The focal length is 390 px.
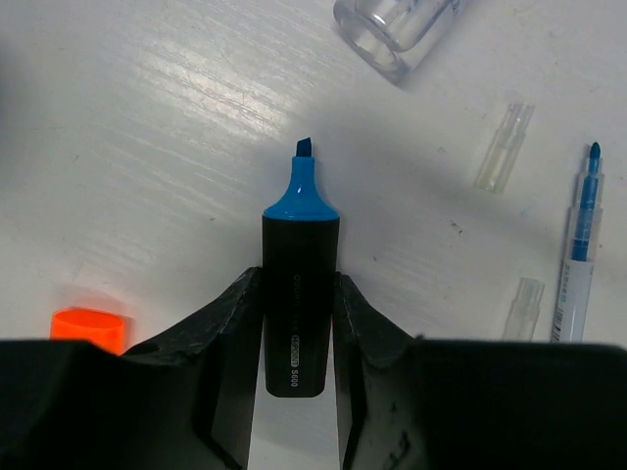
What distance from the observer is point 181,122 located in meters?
0.138

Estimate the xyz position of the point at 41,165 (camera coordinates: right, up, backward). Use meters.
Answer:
(-0.099, 0.027, -0.139)

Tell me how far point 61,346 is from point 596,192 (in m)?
0.176

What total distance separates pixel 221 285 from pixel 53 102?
8.9 centimetres

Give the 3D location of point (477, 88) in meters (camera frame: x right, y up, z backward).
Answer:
(0.060, 0.055, -0.139)

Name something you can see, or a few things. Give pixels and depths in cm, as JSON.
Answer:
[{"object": "desk", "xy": [147, 127], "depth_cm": 13.7}, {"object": "orange cap", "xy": [88, 328], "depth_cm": 14.2}, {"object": "blue highlighter", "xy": [300, 294], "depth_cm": 13.4}]

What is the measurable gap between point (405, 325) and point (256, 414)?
101 millimetres

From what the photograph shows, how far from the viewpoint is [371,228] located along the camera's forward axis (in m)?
0.149

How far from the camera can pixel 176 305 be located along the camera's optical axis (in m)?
0.152

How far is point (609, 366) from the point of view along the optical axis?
0.114 ft

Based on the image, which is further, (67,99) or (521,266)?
(521,266)

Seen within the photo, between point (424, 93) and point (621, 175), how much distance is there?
0.085 meters

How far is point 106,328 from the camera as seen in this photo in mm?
144

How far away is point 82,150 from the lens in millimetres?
138

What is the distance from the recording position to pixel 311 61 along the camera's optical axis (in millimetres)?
135

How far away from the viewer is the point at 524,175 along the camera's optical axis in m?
0.147
